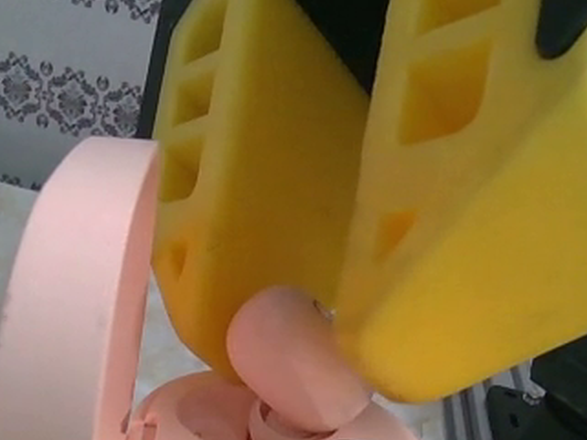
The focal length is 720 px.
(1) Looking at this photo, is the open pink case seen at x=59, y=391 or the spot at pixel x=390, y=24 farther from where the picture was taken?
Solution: The spot at pixel x=390, y=24.
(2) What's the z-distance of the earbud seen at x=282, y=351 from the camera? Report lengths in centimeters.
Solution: 8.7cm.
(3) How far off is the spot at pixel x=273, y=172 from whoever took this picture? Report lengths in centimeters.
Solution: 10.9cm.
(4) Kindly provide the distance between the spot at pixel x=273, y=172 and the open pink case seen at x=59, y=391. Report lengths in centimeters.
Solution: 5.9cm.
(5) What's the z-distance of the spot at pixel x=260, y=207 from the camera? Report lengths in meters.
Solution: 0.107m.
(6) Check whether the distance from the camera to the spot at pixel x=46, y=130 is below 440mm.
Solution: No.
